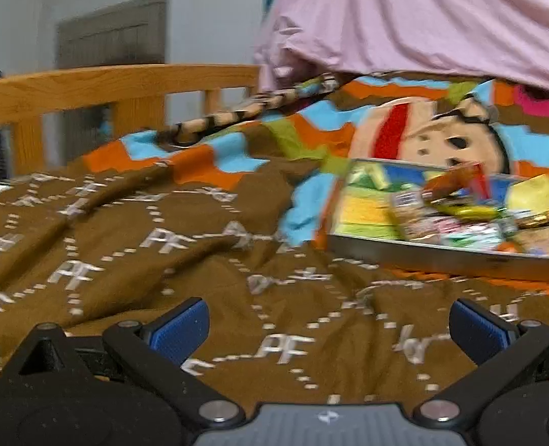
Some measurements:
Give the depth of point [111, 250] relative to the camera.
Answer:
Approximately 10.7 in.
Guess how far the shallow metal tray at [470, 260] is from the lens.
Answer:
It's roughly 13.7 in from the lens.
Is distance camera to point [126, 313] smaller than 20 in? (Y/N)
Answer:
Y
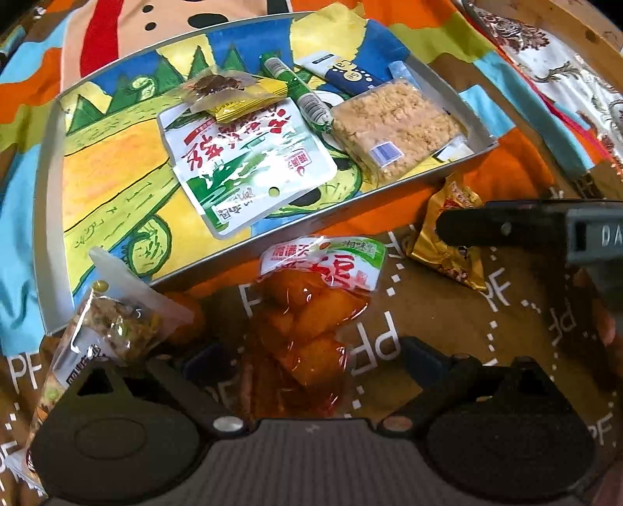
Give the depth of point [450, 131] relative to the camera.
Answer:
Approximately 7.6 in.
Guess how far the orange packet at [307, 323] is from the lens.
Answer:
It's roughly 5.2 in from the lens.
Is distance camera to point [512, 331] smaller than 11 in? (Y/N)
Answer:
Y
